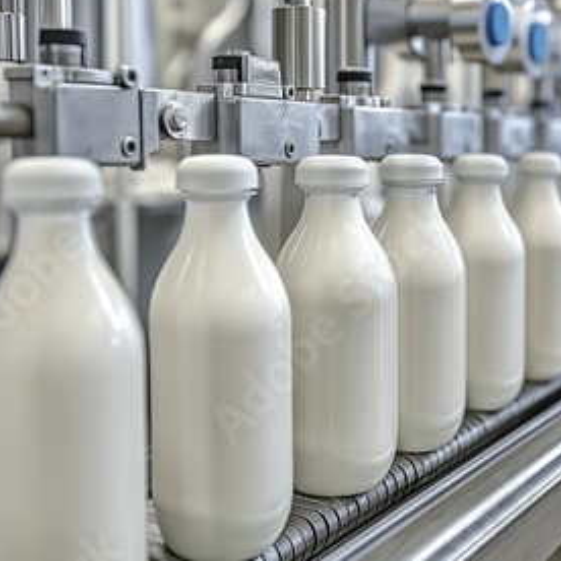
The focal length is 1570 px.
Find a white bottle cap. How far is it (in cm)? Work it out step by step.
Position in the image: (51, 181)
Endpoints: (5, 181), (100, 181)
Size in the image = 100 - 5 = 95 px
Physical size: about 4.2 cm
Depth = focal length * physical size / size in the image = 1570 * 4.2 / 95 = 69.4 cm
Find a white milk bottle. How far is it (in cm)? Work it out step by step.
Position in the image: (222, 375)
Endpoints: (218, 155), (222, 557)
Size in the image = sqrt((222 - 218)^2 + (557 - 155)^2) = 402 px
Physical size: about 20.2 cm
Depth = focal length * physical size / size in the image = 1570 * 20.2 / 402 = 78.9 cm
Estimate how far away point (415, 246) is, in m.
0.954
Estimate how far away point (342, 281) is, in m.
0.867
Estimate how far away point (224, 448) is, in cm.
79.2
